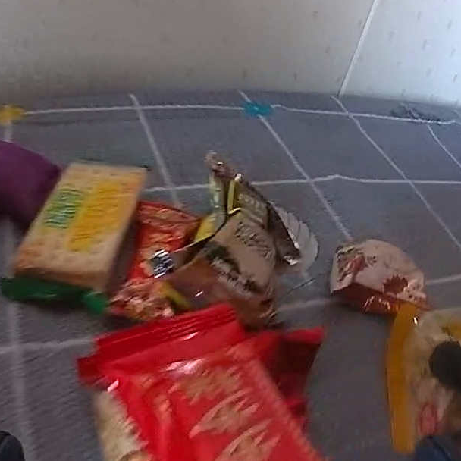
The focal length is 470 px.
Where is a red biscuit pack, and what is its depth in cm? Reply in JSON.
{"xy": [228, 450], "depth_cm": 14.8}
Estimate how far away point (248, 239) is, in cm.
22.5
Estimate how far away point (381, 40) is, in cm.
45.2
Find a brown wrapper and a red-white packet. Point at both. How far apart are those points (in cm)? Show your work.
Brown wrapper: at (236, 254), depth ≈ 21.8 cm
Red-white packet: at (377, 275), depth ≈ 24.8 cm
Difference in the image plane ≈ 8.0 cm
Depth difference = 24.8 − 21.8 = 3.0 cm
Distance = √(difference in the image plane² + depth difference²) = √(8.0² + 3.0²) = 8.5 cm
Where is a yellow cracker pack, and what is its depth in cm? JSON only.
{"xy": [79, 223], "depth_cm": 23.1}
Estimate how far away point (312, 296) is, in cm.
25.7
